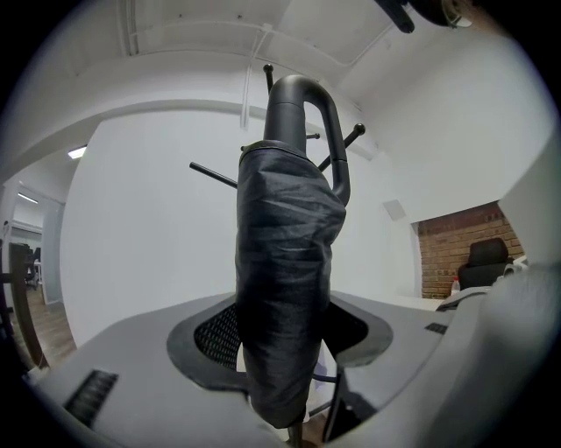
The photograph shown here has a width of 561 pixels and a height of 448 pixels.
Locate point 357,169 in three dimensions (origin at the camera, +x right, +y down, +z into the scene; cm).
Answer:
(68.0, -48.8, 104.5)

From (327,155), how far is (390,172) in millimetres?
812

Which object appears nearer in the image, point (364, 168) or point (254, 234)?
point (254, 234)

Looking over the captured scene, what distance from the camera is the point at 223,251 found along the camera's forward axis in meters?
0.511

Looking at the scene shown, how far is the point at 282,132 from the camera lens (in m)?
0.084

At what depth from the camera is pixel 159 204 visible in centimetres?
45.2

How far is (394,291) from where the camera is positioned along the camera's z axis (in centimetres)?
90.4

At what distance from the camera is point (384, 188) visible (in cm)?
114.4

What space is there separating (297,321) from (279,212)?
68 millimetres

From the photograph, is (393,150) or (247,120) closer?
(247,120)

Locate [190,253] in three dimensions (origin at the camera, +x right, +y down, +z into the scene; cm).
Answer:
(-36.3, 12.0, 46.3)

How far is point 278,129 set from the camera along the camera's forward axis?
8.4 centimetres

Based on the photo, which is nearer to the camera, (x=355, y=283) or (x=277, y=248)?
(x=277, y=248)

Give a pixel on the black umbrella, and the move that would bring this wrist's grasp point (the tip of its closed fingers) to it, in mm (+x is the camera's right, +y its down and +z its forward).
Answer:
(280, 245), offset (-8, -42, -40)

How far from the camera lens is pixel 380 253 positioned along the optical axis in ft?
2.996

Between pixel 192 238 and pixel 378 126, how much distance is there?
2.174 m

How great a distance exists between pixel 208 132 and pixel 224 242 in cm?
62.9

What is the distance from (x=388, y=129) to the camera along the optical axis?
3.638 feet
